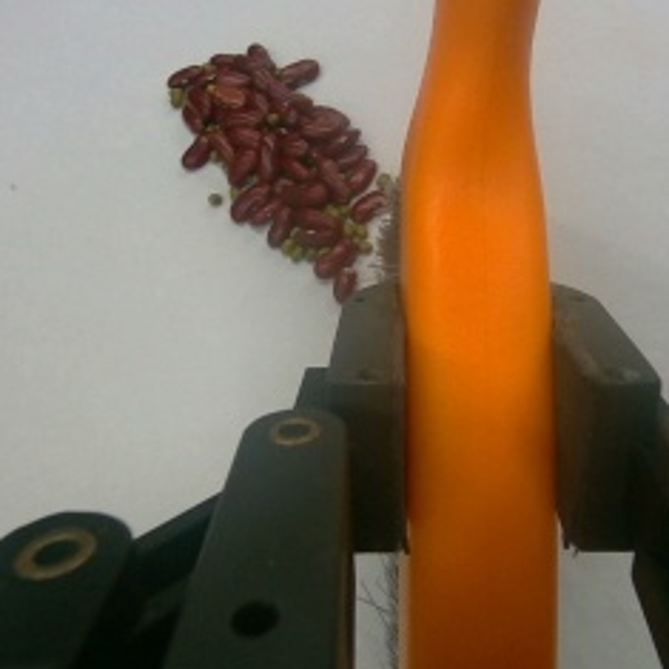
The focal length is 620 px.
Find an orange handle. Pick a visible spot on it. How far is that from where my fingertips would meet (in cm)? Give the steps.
Where the fingertips would meet: at (469, 377), depth ≈ 11.2 cm
Orange handle: at (476, 610), depth ≈ 8.3 cm
Forward = object depth - fingertip depth = 8.3 - 11.2 = -2.9 cm
Right of the fingertips ≈ -0.1 cm
Down from the fingertips ≈ 3.0 cm
Straight-line distance = √(forward² + right² + down²) = √((-2.9)² + (-0.1)² + 3.0²) = 4.2 cm
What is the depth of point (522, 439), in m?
0.085
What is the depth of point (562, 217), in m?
0.198
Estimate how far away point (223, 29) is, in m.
0.251
